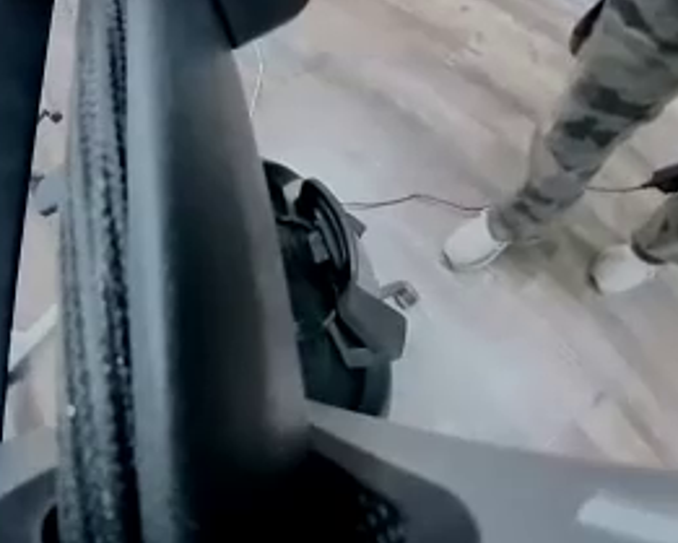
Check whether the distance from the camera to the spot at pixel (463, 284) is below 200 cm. Yes
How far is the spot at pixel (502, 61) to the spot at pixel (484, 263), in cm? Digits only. 62.8
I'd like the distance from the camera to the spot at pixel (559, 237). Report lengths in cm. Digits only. 98.4
